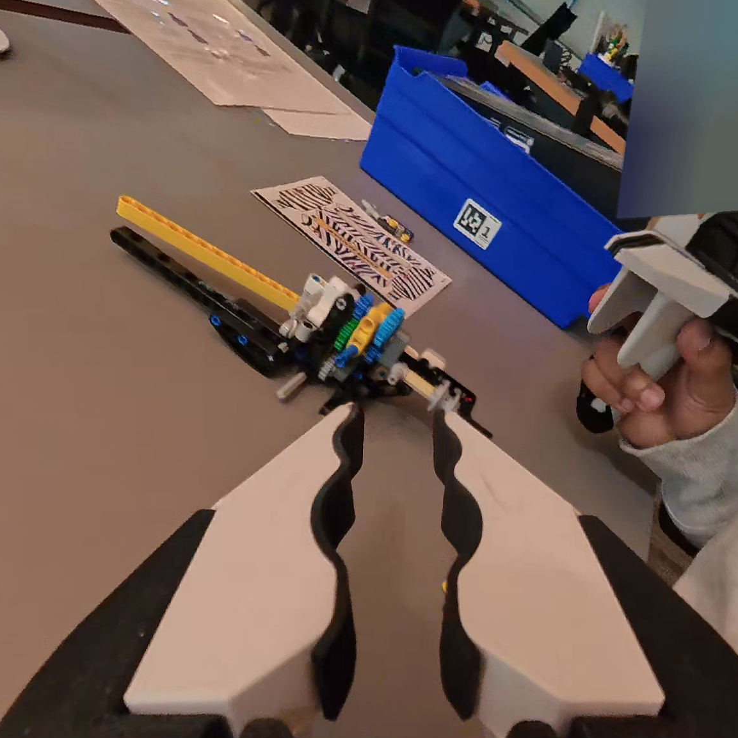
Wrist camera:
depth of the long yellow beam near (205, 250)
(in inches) 11.4 inches
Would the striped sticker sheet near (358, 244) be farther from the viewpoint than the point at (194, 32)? no
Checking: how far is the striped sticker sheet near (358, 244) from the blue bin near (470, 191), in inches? 5.7 inches
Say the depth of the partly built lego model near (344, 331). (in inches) 10.5 inches
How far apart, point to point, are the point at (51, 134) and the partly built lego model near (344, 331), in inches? 8.7 inches
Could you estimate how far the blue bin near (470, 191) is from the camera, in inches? 20.3 inches
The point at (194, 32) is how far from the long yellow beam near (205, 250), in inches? 16.3 inches
